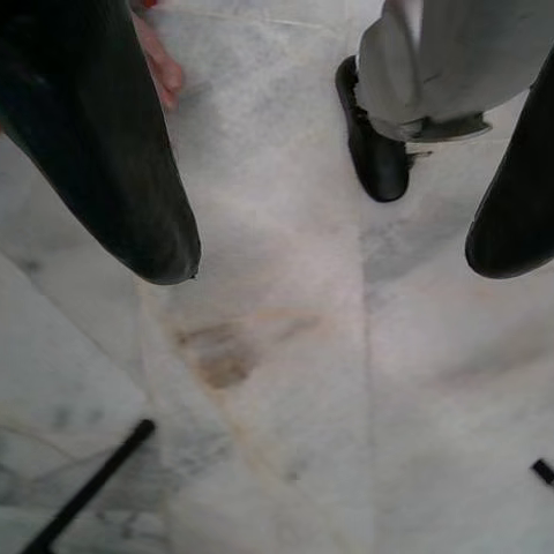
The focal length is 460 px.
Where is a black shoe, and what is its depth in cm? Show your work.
Position in the image: (372, 151)
Opposite edges: (334, 83), (402, 196)
Size in pixels = √((402 - 334)² + (196 - 83)²) = 132 px
Real size ≈ 16.4 cm
Depth = focal length × real size / size in pixels = 460 × 16.4 / 132 = 57.2 cm
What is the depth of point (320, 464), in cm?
65.4
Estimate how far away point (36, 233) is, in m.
0.62
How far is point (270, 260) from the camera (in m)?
0.62
